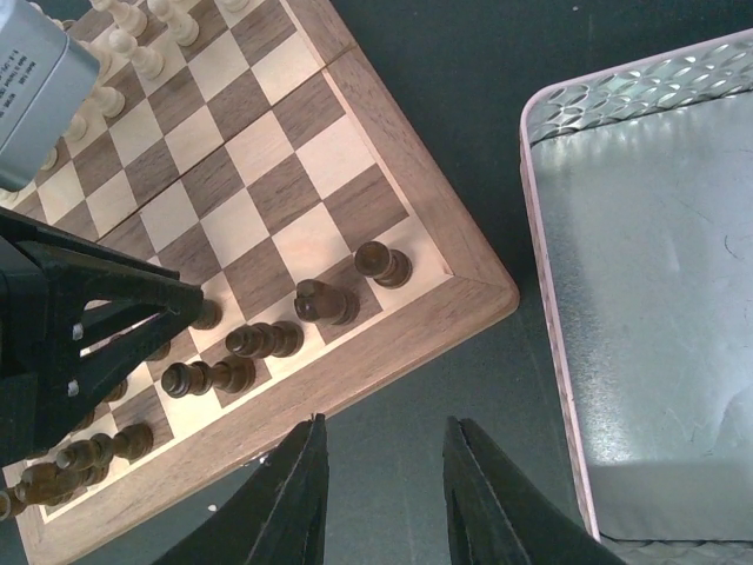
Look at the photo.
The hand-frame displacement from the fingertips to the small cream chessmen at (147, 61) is 12.9 cm to the left, 7.2 cm up and 20.4 cm forward.
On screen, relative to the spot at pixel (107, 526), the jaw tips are higher.
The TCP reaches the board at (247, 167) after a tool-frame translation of 6.8 cm to the left, 2.4 cm up and 15.9 cm forward.
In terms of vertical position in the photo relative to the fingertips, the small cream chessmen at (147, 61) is further up.
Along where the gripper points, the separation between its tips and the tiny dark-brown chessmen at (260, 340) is 7.9 cm.
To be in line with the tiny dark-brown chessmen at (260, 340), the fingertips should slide 4.7 cm to the left.
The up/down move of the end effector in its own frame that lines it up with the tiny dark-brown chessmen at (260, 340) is 2.6 cm down.
